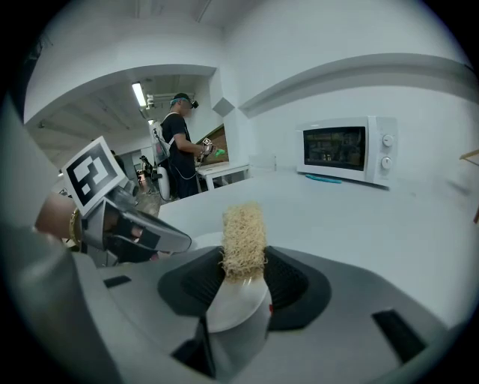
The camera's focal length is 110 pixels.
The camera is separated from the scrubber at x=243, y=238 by 100 millimetres.
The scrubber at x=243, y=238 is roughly 41 millimetres across.
